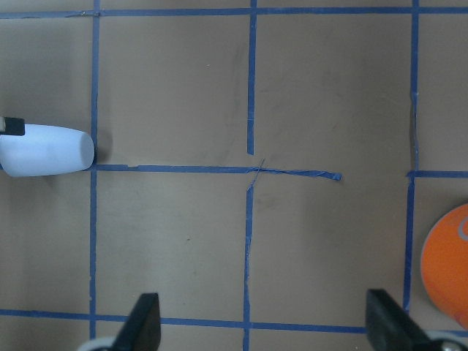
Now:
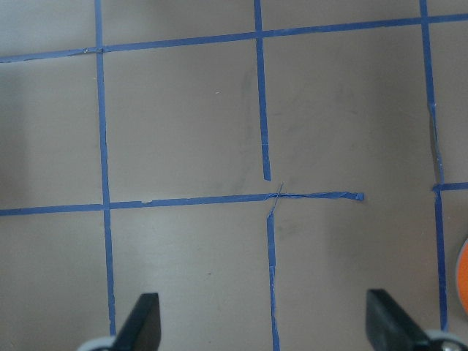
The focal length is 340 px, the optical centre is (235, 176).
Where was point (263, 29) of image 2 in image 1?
[258, 6]
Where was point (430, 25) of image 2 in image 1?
[420, 15]
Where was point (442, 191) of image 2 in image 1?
[415, 178]
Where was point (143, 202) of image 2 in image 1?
[129, 166]
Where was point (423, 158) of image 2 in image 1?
[401, 144]
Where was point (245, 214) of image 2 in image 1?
[226, 185]
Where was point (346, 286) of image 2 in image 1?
[317, 260]
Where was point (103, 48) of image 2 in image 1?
[100, 12]
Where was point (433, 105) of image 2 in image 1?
[416, 94]
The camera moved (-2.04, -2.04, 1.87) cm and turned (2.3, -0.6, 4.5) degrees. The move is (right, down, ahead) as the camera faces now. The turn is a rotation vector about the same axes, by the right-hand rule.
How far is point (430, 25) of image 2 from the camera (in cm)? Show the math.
In image 1: (420, 15)
Lens distortion: small
With the camera's turn undone = (420, 15) rotated by (-2.3, 0.6, -4.5) degrees = (409, 17)
Parallax in x = 409 - 430 = -21 px
Pixels from centre = 409 - 235 = 174 px
Depth = (focal length × move right - pixels from centre × move ahead) / parallax = (340 × (-2.04) - 174 × 1.87) / (-21) = (-693.6 - 325.38) / (-21) = -1018.98 / (-21) = 48.5 cm
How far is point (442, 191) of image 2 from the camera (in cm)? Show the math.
In image 1: (415, 178)
Lens distortion: small
With the camera's turn undone = (415, 178) rotated by (-2.3, 0.6, -4.5) degrees = (420, 177)
Parallax in x = 420 - 442 = -22 px
Pixels from centre = 420 - 235 = 185 px
Depth = (focal length × move right - pixels from centre × move ahead) / parallax = (340 × (-2.04) - 185 × 1.87) / (-22) = (-693.6 - 345.95) / (-22) = -1039.55 / (-22) = 47.3 cm
